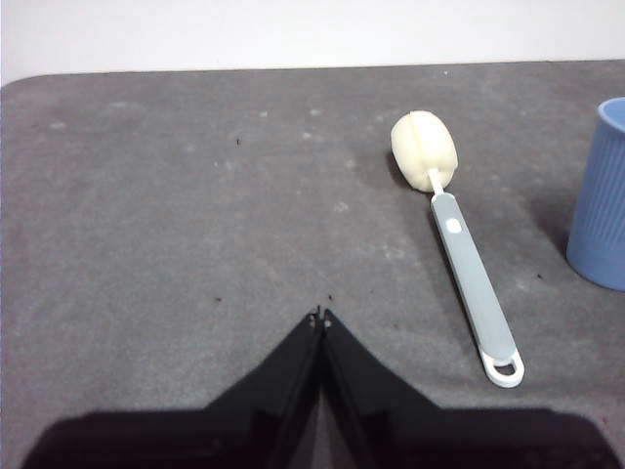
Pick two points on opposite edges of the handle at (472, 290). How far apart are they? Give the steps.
Real span ~ 1.9 cm
Opposite edges: (461, 295), (490, 284)
Span in the image = sqrt((490 - 461)**2 + (295 - 284)**2) = 31 px
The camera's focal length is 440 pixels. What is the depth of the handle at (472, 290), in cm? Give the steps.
Depth = focal length * real span / span in the image = 440 * 1.9 / 31 = 27.0 cm
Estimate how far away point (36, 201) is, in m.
0.378
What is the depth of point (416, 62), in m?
0.712
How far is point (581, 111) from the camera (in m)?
0.554
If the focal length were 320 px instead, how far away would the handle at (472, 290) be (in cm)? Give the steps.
Depth = focal length * real span / span in the image = 320 * 1.9 / 31 = 19.6 cm
